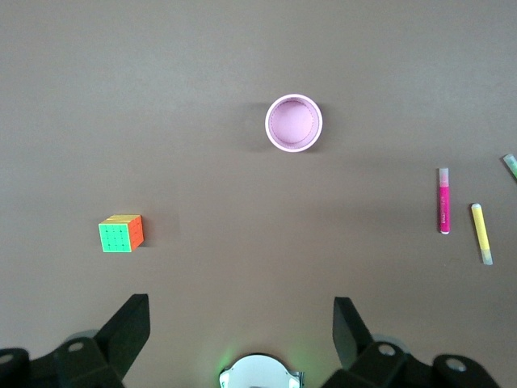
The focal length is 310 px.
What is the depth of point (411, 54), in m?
0.54
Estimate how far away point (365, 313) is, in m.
0.68
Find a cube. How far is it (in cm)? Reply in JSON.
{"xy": [121, 230], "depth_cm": 60.4}
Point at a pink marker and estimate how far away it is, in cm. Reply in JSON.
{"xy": [444, 171], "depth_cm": 58.8}
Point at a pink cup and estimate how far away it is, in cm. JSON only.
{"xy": [293, 117], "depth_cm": 57.9}
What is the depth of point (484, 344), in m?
0.68
